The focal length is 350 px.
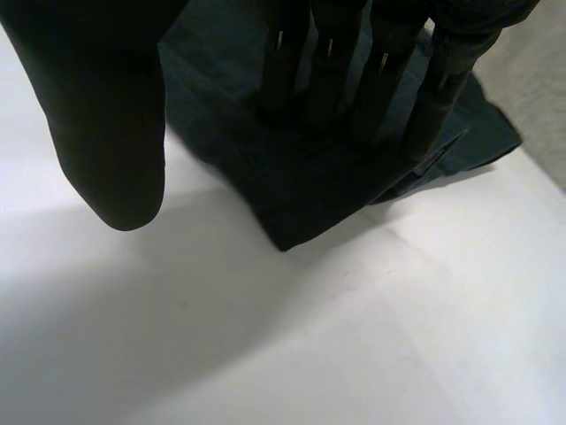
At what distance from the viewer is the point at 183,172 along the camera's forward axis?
0.166m

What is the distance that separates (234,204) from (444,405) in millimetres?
134

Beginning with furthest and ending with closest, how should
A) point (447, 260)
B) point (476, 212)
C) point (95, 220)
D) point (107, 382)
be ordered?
1. point (476, 212)
2. point (447, 260)
3. point (95, 220)
4. point (107, 382)

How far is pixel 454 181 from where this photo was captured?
32.0 cm

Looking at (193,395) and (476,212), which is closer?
(193,395)

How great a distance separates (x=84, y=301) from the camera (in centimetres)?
11.8

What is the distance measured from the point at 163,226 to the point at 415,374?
133mm

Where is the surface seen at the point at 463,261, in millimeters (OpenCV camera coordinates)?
(130, 37, 244)

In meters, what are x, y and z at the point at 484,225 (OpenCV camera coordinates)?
(0.176, 0.014, 0.298)

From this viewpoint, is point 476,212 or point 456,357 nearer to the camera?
point 456,357

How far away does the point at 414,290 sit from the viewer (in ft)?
0.646

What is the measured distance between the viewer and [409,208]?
0.816 feet

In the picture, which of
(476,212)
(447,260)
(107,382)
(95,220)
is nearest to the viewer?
(107,382)

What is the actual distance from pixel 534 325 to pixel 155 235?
26.0 cm

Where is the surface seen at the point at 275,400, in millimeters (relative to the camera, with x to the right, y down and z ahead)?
(-2, 67, 122)

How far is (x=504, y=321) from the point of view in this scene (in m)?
0.225

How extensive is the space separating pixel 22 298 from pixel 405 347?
0.159 m

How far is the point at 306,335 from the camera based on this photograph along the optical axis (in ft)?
0.473

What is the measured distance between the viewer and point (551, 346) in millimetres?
237

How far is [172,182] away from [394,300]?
128 mm

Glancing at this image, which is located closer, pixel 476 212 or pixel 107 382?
pixel 107 382

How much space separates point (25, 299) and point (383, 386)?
0.459 feet

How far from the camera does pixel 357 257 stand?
189 mm
